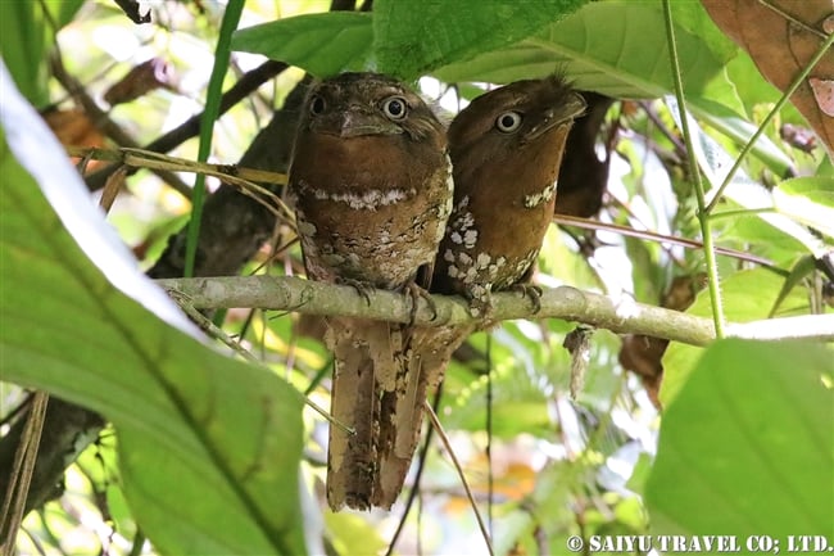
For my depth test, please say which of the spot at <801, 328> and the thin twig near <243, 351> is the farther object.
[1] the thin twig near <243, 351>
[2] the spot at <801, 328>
2

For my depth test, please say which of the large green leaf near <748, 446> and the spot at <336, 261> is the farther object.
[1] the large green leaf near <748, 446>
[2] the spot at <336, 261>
2

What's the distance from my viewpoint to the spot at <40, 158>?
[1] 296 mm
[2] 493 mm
2

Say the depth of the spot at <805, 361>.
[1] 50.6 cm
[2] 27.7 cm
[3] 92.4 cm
1

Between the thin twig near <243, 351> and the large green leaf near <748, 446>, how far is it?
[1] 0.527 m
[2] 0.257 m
2

